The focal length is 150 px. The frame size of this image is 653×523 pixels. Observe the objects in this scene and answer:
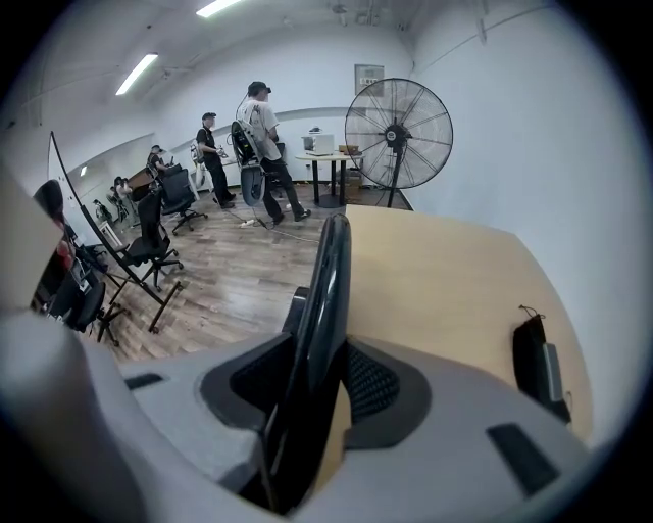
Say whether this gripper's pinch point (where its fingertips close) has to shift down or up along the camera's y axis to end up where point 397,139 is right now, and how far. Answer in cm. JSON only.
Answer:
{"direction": "up", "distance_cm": 89.2}

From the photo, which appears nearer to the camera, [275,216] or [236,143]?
[236,143]

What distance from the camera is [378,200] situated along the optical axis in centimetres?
247.2

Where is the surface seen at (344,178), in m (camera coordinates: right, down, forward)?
(0.407, -1.232, 2.091)

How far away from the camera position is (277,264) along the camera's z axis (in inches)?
59.88

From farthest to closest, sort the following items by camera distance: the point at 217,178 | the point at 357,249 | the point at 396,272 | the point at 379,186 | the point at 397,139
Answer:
the point at 379,186 > the point at 217,178 > the point at 397,139 > the point at 357,249 > the point at 396,272

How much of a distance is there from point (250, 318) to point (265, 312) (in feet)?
0.43

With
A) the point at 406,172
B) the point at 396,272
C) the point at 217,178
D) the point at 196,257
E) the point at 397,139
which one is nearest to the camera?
the point at 396,272

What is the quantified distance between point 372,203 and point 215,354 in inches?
106.96

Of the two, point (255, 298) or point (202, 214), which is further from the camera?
point (202, 214)

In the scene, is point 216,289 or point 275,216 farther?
point 275,216

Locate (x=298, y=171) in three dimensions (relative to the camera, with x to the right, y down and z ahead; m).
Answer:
(-0.394, -1.963, 3.045)

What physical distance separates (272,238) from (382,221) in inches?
58.66

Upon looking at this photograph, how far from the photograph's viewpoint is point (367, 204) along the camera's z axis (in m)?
2.37

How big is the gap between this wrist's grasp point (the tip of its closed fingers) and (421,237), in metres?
0.57

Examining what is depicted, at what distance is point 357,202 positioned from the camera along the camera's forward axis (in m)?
2.43

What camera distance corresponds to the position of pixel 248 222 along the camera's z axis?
6.941 feet

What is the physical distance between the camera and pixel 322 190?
9.304 feet

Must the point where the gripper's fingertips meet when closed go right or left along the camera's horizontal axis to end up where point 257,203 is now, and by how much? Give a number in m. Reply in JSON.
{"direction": "left", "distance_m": 0.660}

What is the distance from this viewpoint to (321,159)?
1699 mm

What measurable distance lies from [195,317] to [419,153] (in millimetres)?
2177

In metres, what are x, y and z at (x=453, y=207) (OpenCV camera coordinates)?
(1.326, -0.523, 1.160)

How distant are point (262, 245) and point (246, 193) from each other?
0.63 metres

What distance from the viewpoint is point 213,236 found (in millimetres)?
1976

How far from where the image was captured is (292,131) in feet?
8.11

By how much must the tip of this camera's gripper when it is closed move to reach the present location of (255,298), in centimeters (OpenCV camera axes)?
(-51.2, 26.1, 113.6)

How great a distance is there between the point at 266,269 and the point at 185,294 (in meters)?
0.92
